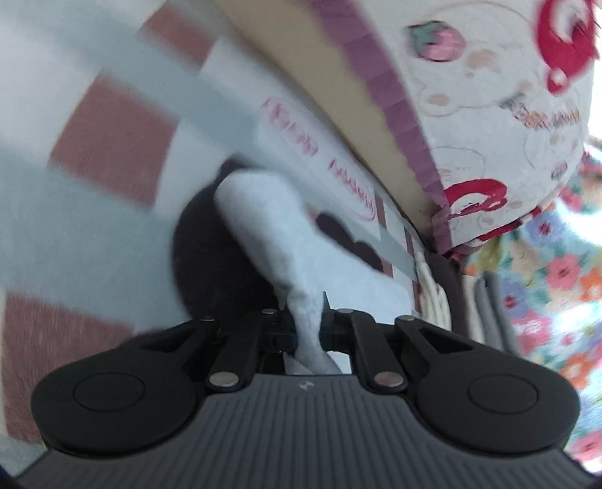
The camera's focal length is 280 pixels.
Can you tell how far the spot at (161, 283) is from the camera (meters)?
0.132 meters
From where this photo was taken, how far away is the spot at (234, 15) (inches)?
9.9 inches
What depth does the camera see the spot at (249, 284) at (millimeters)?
185 millimeters
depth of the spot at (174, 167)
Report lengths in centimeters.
15.9 centimeters
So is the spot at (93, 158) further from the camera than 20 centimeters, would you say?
no
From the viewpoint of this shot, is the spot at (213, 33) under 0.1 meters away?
no
